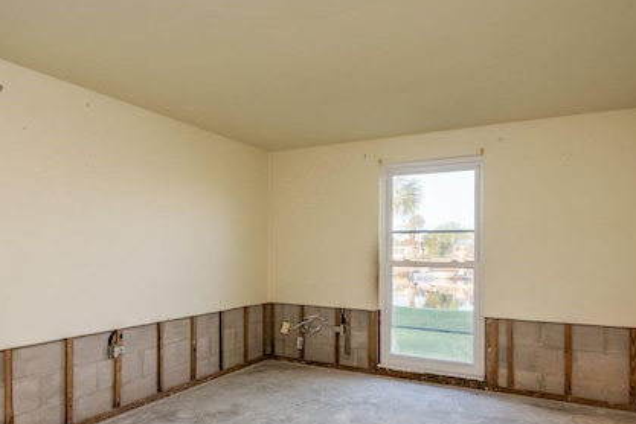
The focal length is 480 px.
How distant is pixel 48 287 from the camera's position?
315 centimetres

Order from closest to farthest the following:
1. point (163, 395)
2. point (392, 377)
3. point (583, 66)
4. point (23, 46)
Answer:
point (23, 46) → point (583, 66) → point (163, 395) → point (392, 377)

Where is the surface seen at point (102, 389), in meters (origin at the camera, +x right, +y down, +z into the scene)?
(-1.69, 1.39, 3.50)

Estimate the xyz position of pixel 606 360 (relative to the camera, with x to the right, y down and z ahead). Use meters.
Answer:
(2.46, 1.30, 4.34)

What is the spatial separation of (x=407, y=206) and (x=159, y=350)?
2.92 metres

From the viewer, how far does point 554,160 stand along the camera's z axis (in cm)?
464

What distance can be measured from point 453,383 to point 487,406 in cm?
62

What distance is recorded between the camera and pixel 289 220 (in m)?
5.77

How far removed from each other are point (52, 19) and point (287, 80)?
5.09 ft

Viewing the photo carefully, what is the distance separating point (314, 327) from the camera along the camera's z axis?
552cm

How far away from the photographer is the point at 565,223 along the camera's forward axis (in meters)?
4.58

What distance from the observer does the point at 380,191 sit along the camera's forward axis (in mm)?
5303

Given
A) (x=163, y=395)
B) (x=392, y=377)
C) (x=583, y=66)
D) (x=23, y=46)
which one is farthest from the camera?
(x=392, y=377)

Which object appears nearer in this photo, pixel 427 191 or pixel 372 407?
pixel 372 407

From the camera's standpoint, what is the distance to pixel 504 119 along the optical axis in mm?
4684

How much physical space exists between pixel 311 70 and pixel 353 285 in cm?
274

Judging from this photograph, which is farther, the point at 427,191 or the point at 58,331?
the point at 427,191

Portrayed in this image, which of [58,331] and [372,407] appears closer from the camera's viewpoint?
[58,331]

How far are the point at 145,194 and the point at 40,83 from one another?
120 cm

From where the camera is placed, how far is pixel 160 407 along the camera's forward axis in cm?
380

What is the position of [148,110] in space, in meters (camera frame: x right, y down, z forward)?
(-1.48, -0.88, 4.11)

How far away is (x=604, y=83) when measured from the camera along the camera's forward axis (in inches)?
148

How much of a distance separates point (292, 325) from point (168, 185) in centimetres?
233
